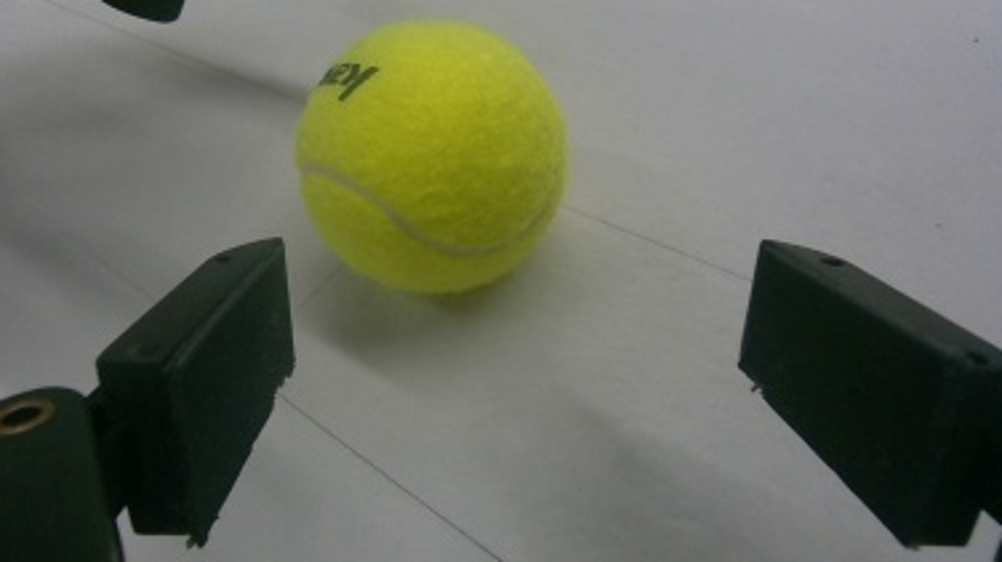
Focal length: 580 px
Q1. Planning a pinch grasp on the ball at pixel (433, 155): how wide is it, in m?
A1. I'd put it at 0.061 m.

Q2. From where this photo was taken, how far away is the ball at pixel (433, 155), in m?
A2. 0.115 m.

